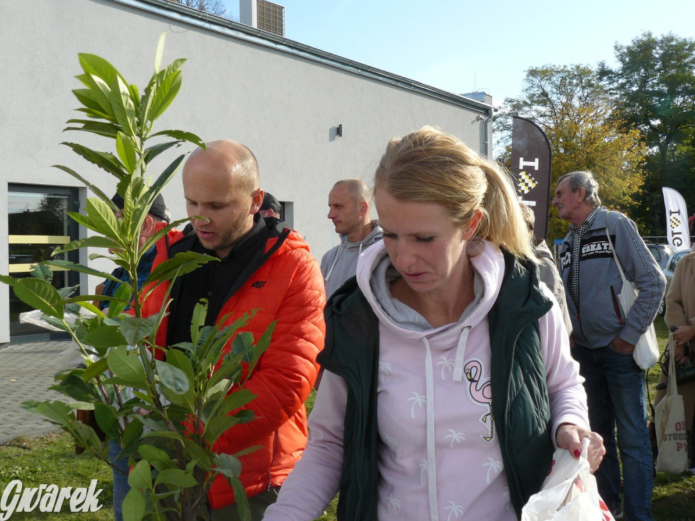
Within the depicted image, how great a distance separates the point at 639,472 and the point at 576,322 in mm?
964

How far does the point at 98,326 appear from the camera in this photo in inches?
47.6

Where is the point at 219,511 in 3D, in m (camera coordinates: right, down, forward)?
(-0.42, 0.83, 2.11)

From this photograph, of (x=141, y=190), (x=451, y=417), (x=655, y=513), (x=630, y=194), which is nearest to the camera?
(x=141, y=190)

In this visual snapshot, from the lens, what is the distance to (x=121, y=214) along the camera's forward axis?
1183 millimetres

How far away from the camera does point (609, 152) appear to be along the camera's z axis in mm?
30751

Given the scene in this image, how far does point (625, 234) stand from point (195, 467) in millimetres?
3446

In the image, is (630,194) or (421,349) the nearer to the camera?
(421,349)

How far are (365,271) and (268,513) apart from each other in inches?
25.7

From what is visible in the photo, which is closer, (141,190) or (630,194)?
(141,190)

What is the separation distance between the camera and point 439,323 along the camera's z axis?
172 centimetres

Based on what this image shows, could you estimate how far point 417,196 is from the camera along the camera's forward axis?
1.59 m

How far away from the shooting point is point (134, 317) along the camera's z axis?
43.5 inches

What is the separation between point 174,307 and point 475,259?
109cm

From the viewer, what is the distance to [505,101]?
1617 inches

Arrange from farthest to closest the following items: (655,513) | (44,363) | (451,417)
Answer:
1. (44,363)
2. (655,513)
3. (451,417)

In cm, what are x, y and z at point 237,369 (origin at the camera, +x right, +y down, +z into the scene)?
(-25, 25, 144)

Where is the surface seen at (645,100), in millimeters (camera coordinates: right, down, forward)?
(19593, -10525, 42180)

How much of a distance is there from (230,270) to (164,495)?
115 centimetres

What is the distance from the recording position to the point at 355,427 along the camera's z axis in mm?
1588

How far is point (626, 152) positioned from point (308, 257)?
3281 cm

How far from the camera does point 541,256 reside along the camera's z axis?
3691mm

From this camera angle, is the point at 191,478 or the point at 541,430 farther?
the point at 541,430
